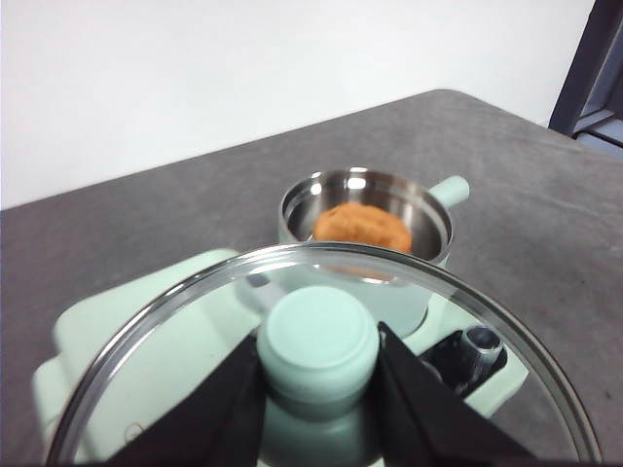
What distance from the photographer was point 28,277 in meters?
0.50

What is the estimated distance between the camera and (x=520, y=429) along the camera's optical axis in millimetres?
399

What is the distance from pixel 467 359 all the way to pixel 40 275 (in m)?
0.47

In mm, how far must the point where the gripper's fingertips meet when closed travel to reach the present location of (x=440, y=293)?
73

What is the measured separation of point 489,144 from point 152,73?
59.3 cm

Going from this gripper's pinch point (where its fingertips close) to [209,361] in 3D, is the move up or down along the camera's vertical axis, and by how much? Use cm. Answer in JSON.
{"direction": "down", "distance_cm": 2.0}

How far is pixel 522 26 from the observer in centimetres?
111.0

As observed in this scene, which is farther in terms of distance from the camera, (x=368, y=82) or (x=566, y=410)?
(x=368, y=82)

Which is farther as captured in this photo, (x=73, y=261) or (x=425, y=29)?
(x=425, y=29)

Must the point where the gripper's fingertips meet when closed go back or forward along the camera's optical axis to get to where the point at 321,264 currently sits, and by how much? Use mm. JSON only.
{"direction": "forward", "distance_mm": 73}

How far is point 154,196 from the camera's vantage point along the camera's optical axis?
639mm

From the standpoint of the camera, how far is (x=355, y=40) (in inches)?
32.03

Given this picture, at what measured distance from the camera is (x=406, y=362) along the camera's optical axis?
9.6 cm

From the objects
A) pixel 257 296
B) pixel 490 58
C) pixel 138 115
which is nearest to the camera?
pixel 257 296

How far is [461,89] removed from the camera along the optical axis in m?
1.10

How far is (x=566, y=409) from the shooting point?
0.441ft

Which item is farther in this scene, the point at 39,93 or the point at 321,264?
the point at 39,93

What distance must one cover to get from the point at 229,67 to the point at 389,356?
67.6cm

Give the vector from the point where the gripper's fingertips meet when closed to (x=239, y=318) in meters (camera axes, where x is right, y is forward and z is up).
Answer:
(-0.034, 0.060, -0.005)

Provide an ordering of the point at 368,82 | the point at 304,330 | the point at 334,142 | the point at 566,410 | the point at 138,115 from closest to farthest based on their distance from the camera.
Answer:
the point at 304,330, the point at 566,410, the point at 138,115, the point at 334,142, the point at 368,82

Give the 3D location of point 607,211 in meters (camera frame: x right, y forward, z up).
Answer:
(0.445, 0.684, 0.035)

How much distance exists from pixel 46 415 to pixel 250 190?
1.368 ft

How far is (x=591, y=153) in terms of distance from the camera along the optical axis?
32.91 inches

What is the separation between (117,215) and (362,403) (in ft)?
1.87

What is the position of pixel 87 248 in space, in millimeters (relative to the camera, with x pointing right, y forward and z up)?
(-284, 546, -18)

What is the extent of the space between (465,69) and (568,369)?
812 millimetres

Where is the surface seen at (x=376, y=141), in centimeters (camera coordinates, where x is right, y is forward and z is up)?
(10.6, 81.3, 17.0)
